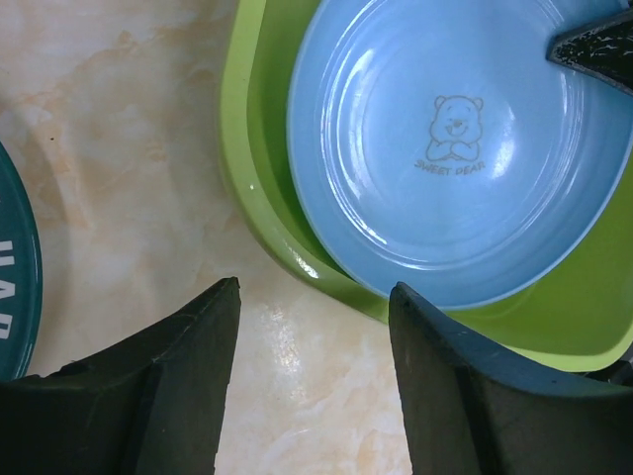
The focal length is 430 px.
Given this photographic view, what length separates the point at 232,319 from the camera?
13.8cm

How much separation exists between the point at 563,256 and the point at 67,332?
10.37 inches

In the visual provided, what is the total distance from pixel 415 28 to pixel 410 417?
19.2 cm

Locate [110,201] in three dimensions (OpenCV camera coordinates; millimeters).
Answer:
(-89, -16, 182)

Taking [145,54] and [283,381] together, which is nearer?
[145,54]

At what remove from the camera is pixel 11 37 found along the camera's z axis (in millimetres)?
166

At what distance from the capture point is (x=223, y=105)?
0.13m

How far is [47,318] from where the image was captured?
169 mm

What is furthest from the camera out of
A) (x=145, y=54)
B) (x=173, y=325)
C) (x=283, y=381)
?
(x=283, y=381)

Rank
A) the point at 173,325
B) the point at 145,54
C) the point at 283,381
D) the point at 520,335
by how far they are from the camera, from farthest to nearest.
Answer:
the point at 520,335, the point at 283,381, the point at 145,54, the point at 173,325

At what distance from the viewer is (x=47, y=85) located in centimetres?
17.2

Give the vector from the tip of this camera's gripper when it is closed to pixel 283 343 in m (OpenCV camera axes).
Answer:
(-0.015, 0.036, 0.072)

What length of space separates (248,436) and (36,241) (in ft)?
0.43

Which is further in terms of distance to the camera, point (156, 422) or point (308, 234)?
point (308, 234)

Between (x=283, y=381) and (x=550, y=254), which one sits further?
(x=550, y=254)

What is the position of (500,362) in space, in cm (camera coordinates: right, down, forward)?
(3.5, 2.4, 8.1)

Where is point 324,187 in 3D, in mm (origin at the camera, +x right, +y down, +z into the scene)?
(4, -25, 215)

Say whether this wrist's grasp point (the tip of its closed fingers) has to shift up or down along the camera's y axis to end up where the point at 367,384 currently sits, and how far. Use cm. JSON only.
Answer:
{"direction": "down", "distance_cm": 6.6}

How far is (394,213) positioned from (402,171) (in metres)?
0.02

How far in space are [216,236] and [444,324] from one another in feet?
0.43

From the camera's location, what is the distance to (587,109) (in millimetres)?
248

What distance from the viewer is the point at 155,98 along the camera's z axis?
19.3 cm

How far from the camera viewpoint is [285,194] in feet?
0.69

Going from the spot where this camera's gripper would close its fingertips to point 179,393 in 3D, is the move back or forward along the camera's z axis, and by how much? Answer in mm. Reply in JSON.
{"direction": "back", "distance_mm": 65}

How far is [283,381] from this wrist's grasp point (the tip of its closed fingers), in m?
0.09

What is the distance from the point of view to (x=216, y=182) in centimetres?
20.6
